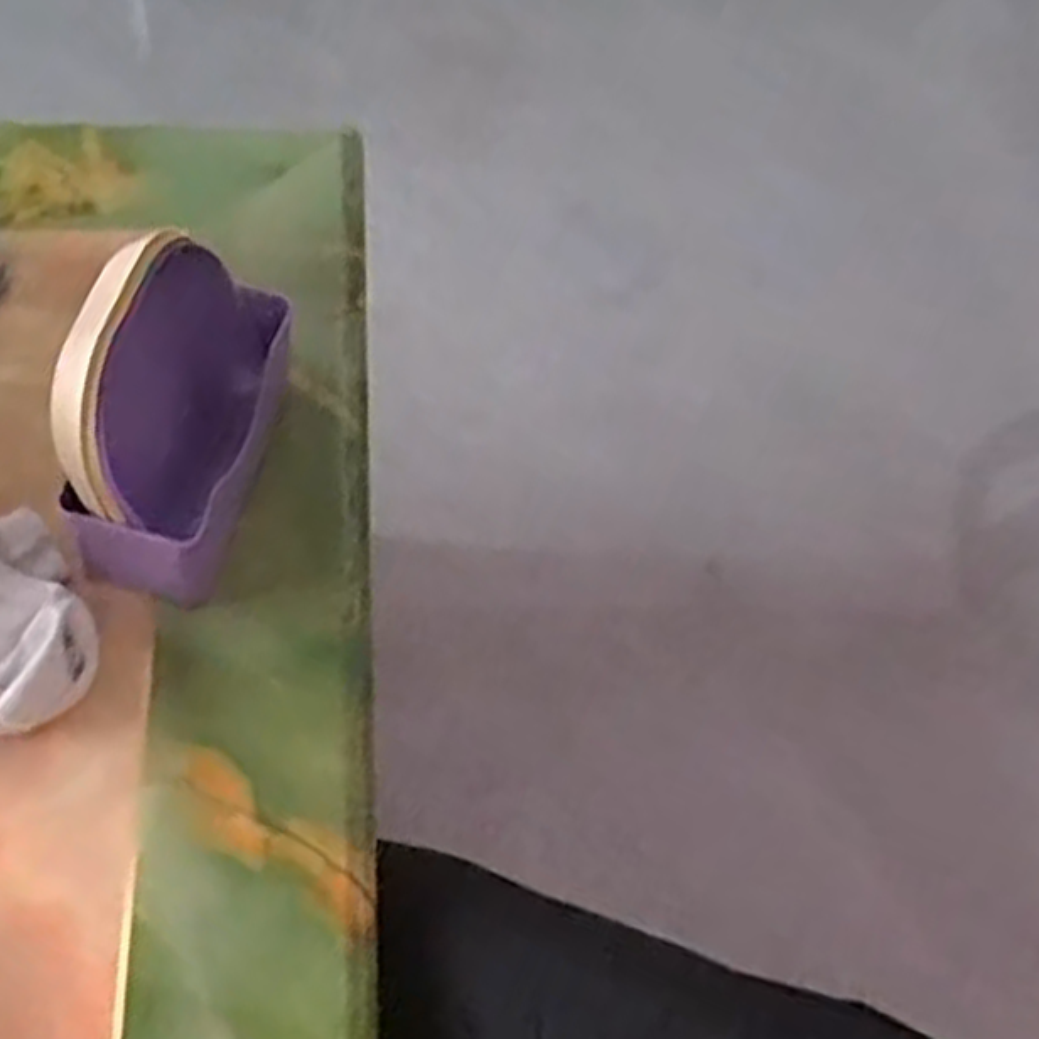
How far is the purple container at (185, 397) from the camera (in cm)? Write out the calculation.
Opposite edges: (213, 251), (102, 579)
Physical span ≈ 15.4 cm
Span in pixels = √((213 - 102)² + (579 - 251)²) = 346 px
Focal length ≈ 1290 px
Depth = focal length × physical span / span in pixels = 1290 × 15.4 / 346 = 57.4 cm
